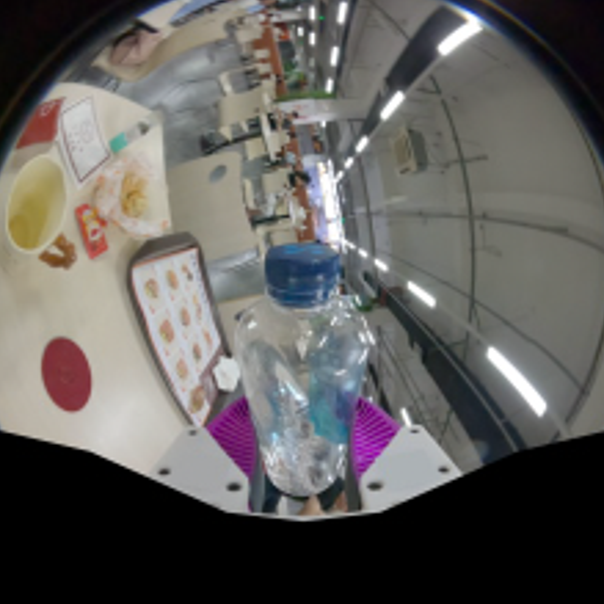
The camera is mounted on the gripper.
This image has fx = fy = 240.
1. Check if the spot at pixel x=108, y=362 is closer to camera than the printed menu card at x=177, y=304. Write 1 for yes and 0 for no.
1
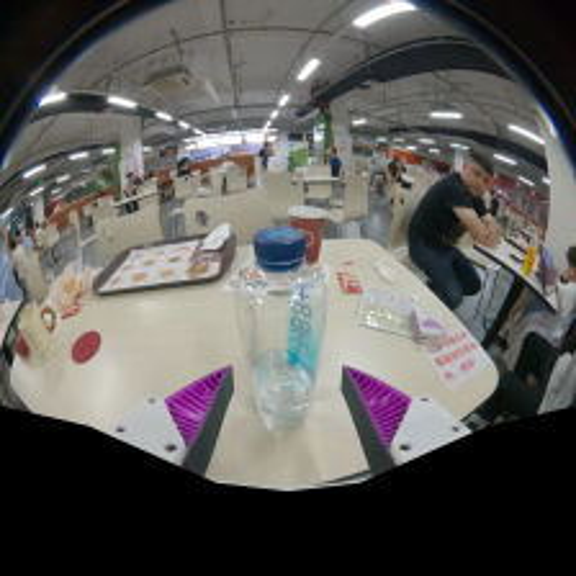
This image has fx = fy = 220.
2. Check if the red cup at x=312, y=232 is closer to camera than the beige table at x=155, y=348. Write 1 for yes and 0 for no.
0
